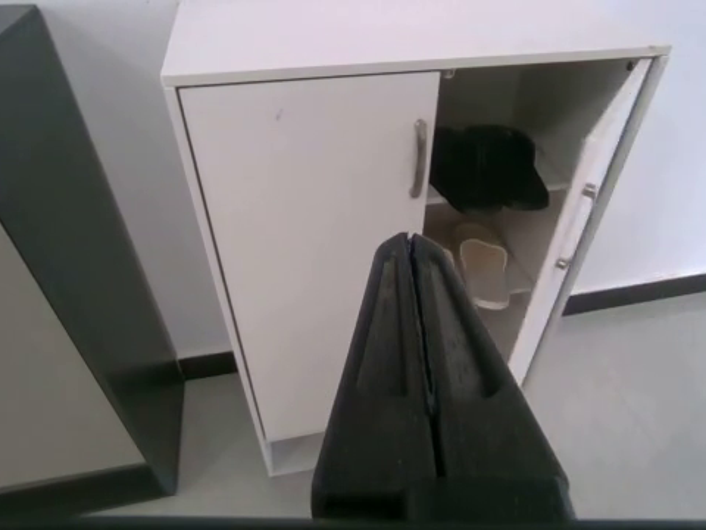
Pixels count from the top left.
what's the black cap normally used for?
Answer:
It's worn on the head, usually to keep the sun off.
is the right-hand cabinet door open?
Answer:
Yes, the right-hand door is open.
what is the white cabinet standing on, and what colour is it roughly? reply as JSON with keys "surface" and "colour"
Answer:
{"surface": "floor", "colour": "light grey"}
Does the pale slippers at <480, 268> lie farther from the camera than point <493, 150>?
Answer:
yes
Tell me how far into the scene point <86, 323> sits, measured from the camera. [centimetres]
Answer:
63.1 centimetres
